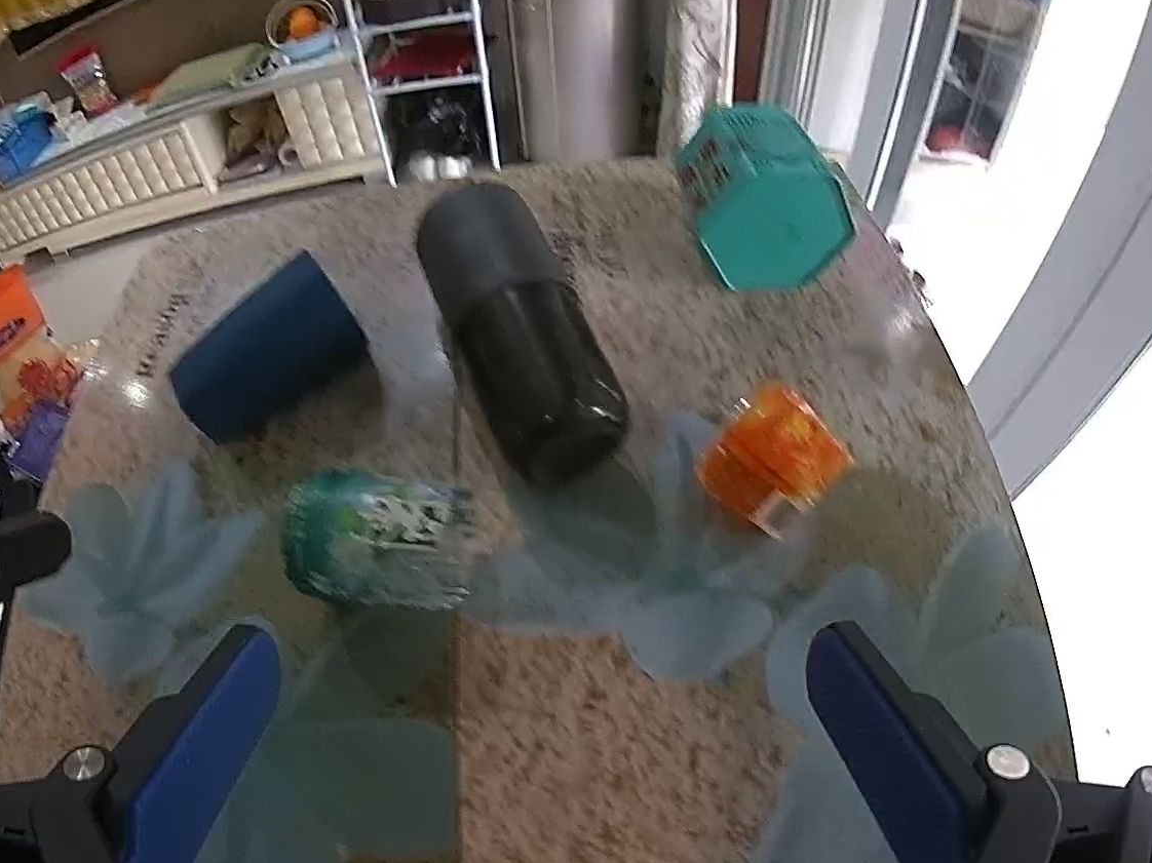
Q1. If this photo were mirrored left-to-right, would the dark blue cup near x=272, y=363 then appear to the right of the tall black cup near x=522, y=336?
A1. yes

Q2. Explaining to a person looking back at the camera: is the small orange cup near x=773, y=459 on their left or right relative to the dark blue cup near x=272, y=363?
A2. left

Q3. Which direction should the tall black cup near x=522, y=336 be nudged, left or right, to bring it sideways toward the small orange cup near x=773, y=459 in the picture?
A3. right

